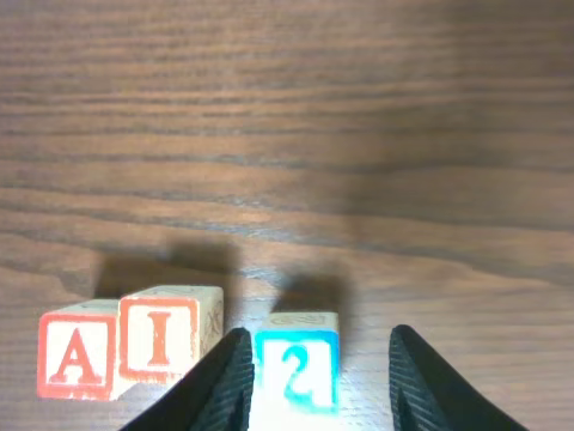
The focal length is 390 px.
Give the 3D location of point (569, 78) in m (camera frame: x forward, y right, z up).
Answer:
(0.153, 0.119, 0.058)

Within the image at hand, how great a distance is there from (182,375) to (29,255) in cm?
9.7

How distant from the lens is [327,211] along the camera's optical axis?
0.540ft

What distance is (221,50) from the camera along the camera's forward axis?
17.4 cm

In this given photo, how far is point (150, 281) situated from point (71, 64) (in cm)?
10.6

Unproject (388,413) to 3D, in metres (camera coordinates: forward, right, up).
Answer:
(0.158, 0.042, -0.082)

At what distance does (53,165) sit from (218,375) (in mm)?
152

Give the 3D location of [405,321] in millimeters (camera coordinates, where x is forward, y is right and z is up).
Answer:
(159, 50, -44)

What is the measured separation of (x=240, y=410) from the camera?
0.087 metres

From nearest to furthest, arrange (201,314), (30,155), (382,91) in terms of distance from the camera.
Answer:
(201,314)
(382,91)
(30,155)

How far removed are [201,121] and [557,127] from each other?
152mm

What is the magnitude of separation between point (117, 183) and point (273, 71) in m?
0.085

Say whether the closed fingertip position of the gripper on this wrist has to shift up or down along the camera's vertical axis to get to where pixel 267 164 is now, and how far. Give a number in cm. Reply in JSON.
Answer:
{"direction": "up", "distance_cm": 5.6}

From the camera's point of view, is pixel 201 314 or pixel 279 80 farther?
pixel 279 80

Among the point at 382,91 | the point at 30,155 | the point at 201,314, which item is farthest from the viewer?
the point at 30,155

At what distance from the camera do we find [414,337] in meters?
0.085

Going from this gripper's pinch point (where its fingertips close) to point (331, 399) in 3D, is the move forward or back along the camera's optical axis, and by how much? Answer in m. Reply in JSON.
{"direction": "forward", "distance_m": 0.036}

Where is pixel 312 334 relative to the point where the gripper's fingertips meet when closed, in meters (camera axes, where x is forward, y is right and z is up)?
(0.038, 0.002, -0.006)

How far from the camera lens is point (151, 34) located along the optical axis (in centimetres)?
17.8

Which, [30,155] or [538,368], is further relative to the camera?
[30,155]

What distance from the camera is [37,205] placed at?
0.182 m

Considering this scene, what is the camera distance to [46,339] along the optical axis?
0.147 m

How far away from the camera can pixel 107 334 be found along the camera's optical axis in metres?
0.144

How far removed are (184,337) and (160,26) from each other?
0.135m

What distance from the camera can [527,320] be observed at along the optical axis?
0.152 metres

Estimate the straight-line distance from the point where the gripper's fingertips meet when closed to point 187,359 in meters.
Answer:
0.063
